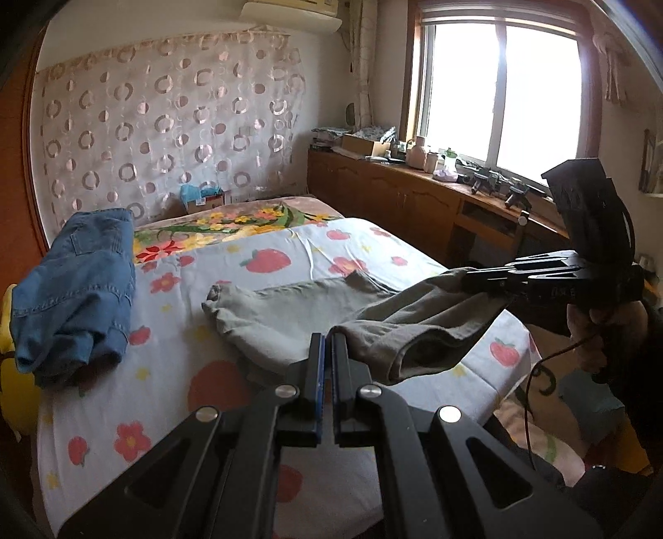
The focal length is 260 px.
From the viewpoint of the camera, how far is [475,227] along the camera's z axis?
3.928 ft

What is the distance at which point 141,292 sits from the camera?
0.317 m

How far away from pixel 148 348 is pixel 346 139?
6.642 ft

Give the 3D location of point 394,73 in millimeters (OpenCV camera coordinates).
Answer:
(543, -1687, 1577)

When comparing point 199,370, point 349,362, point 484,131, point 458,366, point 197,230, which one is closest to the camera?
point 349,362

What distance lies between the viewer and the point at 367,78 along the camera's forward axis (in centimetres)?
170.7

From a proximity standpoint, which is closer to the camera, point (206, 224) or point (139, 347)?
point (139, 347)

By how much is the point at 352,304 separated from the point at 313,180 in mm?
2144

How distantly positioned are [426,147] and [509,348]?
167.4 centimetres

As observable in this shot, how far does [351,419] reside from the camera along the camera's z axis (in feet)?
0.226

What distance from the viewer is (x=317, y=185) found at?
224.1 cm

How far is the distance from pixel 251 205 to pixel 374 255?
114.9 centimetres

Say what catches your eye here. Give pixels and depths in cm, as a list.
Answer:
- small box (204, 202): 168.2 cm
- cluttered wooden cabinet (394, 199): 160.5 cm
- fruit-and-flower bedsheet (166, 373): 21.6 cm

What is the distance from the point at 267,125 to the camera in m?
1.813

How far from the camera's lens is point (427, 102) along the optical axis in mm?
1588

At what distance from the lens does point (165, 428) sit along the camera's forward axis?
0.166m

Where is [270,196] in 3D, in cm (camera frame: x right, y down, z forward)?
(-52.3, -70.7, 216.5)
